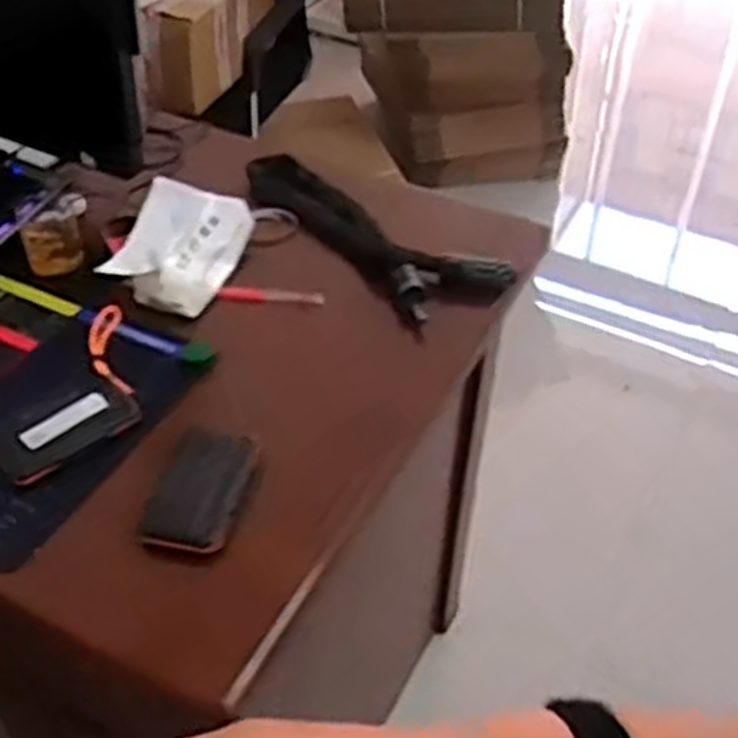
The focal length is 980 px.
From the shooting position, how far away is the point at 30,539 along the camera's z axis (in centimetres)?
86.3

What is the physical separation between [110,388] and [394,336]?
30.6 centimetres

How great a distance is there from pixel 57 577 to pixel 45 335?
0.996 ft

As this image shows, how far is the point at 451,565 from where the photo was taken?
1.567 meters

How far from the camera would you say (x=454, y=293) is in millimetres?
1057

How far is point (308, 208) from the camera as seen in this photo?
1.156 metres

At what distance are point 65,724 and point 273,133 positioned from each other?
130.6 cm

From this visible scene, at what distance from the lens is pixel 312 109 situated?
224.7 cm

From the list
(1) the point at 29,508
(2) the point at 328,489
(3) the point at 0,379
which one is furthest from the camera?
(2) the point at 328,489

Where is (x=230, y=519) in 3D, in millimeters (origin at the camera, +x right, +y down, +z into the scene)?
(-115, 123, 838)

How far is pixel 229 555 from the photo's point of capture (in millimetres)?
822

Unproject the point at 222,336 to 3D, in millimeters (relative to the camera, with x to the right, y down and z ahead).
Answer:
(-161, -37, 1084)

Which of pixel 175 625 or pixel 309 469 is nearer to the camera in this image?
pixel 175 625

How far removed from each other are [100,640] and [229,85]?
4.504 feet

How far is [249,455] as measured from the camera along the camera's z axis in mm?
880

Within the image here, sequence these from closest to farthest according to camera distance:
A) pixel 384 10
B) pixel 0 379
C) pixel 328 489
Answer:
1. pixel 0 379
2. pixel 328 489
3. pixel 384 10

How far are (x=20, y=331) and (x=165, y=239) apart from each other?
177 millimetres

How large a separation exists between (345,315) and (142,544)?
1.145ft

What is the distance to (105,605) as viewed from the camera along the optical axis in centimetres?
80.0

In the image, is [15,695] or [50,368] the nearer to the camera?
[50,368]

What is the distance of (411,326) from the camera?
1.067m

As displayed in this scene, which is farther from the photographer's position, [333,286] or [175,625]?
[333,286]

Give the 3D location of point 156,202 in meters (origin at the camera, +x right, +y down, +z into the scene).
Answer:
(-0.247, -0.195, 1.130)
